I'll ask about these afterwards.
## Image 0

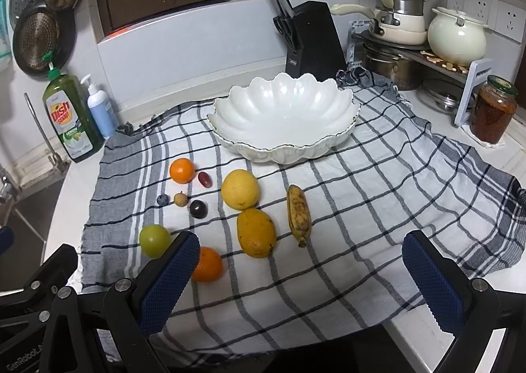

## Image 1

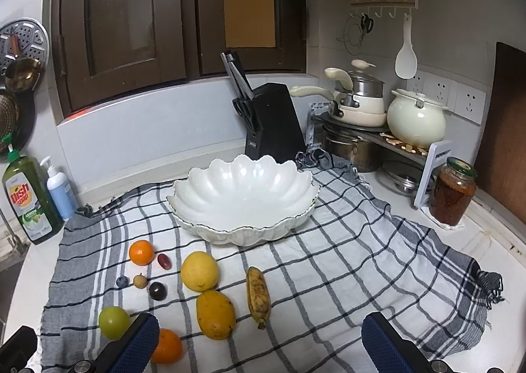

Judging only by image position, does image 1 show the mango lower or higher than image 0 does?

lower

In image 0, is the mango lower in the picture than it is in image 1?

no

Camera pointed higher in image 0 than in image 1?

no

